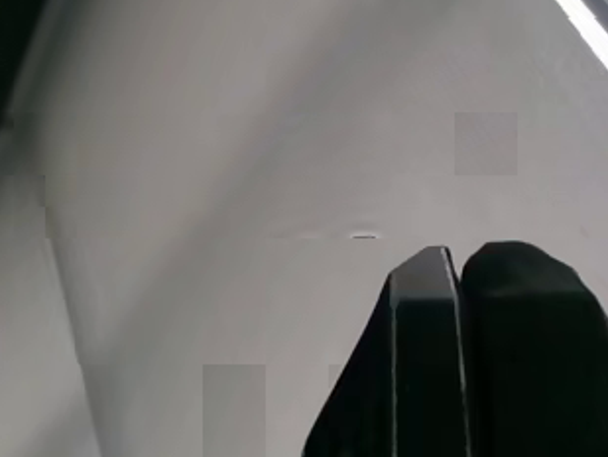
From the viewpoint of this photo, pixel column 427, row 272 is 3.3 inches away.
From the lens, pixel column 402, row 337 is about 2.8 inches away.
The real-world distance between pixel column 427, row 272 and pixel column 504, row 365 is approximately 0.7 inches.
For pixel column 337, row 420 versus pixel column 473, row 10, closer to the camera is pixel column 337, row 420.
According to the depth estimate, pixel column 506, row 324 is 2.8 inches from the camera.
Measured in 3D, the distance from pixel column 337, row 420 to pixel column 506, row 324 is 0.7 inches.
